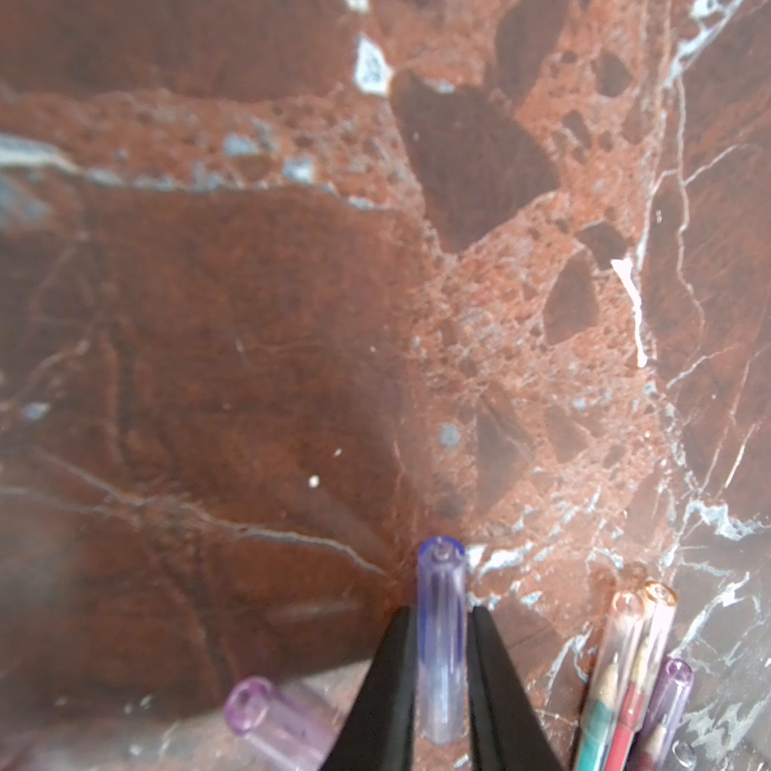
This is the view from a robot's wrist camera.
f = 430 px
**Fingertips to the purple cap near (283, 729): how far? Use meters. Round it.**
0.04

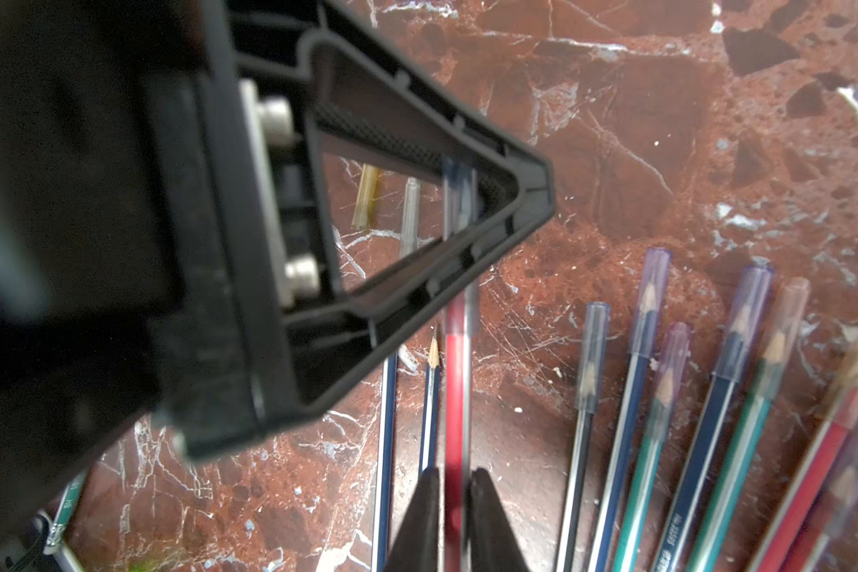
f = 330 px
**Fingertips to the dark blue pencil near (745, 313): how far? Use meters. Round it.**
0.13

